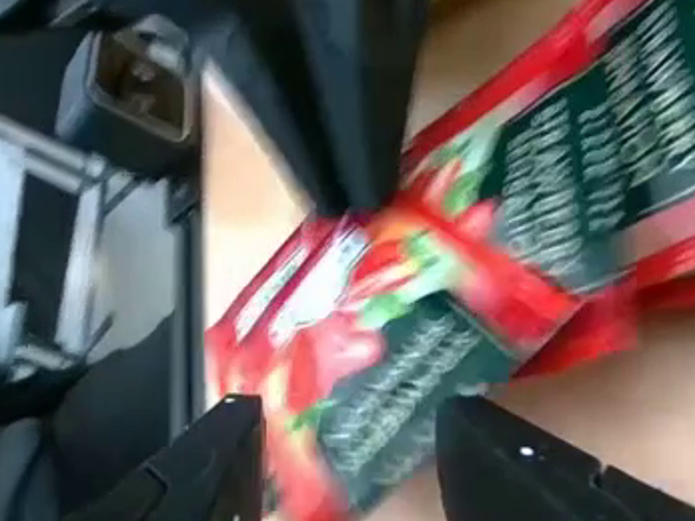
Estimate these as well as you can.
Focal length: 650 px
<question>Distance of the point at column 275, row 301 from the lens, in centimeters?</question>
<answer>14.6 cm</answer>
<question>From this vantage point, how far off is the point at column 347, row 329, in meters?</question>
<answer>0.128 m</answer>
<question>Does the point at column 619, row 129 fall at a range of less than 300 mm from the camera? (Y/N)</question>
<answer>Y</answer>
